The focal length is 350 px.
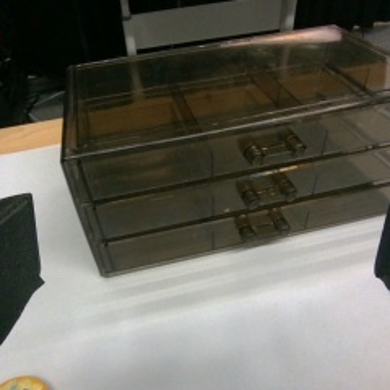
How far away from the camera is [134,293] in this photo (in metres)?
0.24

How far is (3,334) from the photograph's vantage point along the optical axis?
0.238 ft

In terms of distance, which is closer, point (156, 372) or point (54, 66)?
point (156, 372)

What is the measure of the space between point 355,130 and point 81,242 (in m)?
0.21

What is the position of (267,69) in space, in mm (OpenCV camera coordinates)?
(55, -98, 277)

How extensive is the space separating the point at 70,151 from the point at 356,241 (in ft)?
0.69

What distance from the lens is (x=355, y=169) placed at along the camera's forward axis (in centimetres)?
24.4

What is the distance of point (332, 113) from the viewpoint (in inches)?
8.16

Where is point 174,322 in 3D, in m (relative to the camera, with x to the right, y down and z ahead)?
(-0.013, 0.080, 0.221)

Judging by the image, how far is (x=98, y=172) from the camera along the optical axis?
0.19 metres

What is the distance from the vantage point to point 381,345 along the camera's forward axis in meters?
0.21

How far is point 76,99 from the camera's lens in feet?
0.77

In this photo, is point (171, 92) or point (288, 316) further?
point (171, 92)

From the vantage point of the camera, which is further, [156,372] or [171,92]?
[171,92]

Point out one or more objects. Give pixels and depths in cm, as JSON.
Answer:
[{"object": "box", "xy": [252, 147], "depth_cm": 20.5}]

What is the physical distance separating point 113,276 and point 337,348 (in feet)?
0.49

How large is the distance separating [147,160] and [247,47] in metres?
0.15

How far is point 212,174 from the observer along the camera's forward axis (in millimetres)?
213
